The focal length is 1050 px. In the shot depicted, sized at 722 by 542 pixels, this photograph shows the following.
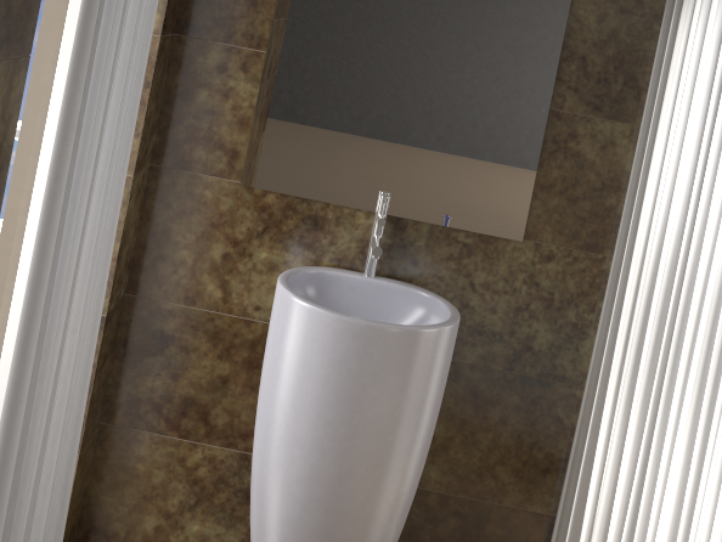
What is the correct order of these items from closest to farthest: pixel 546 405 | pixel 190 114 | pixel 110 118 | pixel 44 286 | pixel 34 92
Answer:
1. pixel 44 286
2. pixel 110 118
3. pixel 34 92
4. pixel 190 114
5. pixel 546 405

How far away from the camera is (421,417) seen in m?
2.60

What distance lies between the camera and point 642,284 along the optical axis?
289 centimetres

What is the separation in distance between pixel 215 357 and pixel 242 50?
83 centimetres

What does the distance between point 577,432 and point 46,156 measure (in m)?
1.55

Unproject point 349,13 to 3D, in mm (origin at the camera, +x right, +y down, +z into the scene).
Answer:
(-30, -671, 2717)

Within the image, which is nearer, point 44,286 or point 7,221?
point 44,286

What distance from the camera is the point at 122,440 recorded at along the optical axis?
3.02 m

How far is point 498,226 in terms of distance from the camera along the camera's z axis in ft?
9.36

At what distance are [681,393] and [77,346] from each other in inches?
62.9

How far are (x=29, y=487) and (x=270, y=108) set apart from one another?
1.14m

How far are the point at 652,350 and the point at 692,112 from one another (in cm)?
63

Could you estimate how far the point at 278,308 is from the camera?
260 centimetres

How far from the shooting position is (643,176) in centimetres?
278

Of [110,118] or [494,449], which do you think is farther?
[494,449]

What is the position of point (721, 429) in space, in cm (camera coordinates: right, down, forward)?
(96, 40, 298)

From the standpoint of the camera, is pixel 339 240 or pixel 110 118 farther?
pixel 339 240

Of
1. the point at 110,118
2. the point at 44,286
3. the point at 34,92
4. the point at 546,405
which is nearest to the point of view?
the point at 44,286

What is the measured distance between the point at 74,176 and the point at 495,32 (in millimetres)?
1300

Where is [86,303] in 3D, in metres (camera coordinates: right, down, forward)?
(-0.56, 0.06, 2.21)

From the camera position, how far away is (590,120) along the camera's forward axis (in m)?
2.79

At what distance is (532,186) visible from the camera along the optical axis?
2.83 m

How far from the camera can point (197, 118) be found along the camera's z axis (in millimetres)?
2798
